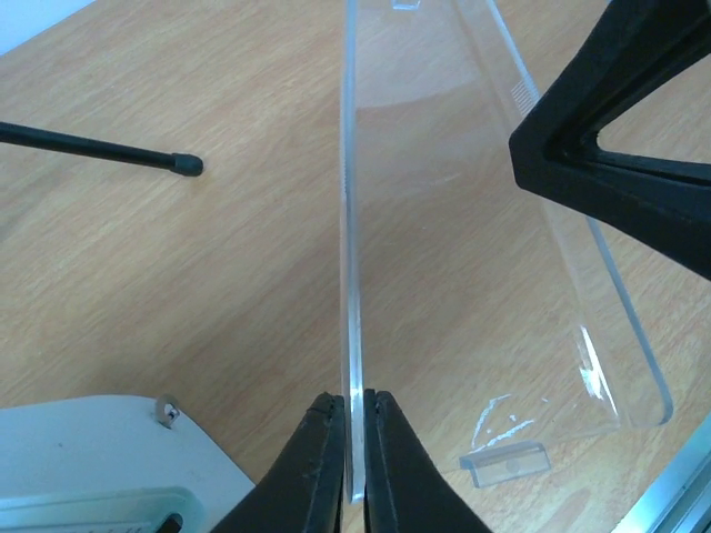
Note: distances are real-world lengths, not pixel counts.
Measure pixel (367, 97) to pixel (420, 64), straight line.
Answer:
About 6.0cm.
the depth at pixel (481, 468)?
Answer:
24.7cm, roughly.
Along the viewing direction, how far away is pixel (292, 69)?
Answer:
Approximately 41.6cm.
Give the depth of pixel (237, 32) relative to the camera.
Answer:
Close to 45.2cm.
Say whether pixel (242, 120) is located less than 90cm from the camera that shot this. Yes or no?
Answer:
Yes
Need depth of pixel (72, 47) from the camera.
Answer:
It's roughly 47.7cm from the lens.
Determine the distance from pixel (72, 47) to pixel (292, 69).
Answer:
Estimated: 26.5cm.
